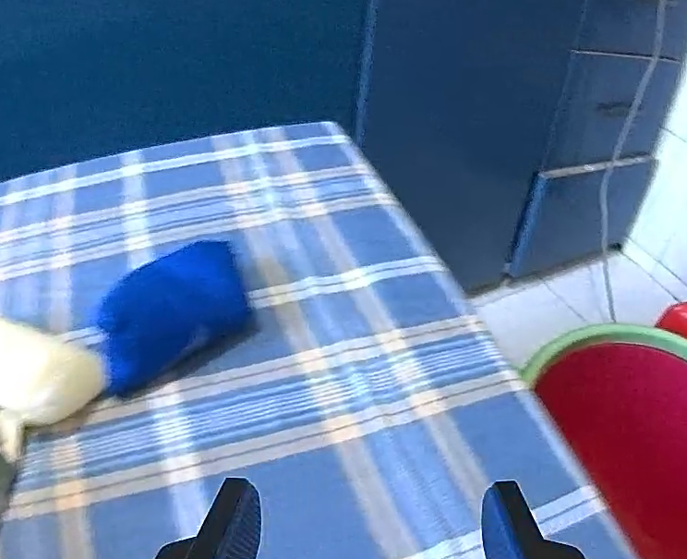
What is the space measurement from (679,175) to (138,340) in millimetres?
1224

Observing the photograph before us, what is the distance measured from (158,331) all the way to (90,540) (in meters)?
0.088

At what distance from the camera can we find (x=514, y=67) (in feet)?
2.570

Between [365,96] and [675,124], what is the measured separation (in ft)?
2.558

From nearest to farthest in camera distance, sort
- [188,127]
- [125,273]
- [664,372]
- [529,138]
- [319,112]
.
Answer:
1. [125,273]
2. [664,372]
3. [188,127]
4. [319,112]
5. [529,138]

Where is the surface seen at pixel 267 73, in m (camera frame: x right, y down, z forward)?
(-0.087, -0.233, 0.613)

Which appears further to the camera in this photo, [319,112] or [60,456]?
[319,112]

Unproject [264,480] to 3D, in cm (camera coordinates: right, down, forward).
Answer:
(-3.1, 7.6, 20.6)

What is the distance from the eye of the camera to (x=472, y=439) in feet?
0.735

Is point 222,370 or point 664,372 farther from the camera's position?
point 664,372

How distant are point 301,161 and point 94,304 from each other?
17.5 centimetres

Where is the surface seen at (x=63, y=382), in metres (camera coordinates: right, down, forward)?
(-0.116, 0.040, 0.212)

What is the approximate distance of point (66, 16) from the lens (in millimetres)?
461

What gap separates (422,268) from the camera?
0.999ft

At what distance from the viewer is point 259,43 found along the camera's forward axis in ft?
1.921

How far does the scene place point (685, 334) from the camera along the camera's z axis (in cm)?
41.9

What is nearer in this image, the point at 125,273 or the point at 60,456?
the point at 60,456

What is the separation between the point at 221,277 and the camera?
258 millimetres

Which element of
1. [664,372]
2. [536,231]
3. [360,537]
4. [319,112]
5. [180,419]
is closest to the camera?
[360,537]

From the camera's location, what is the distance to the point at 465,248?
1.002 metres

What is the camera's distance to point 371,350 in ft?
0.848

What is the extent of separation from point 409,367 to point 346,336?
33mm

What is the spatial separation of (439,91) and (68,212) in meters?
0.558
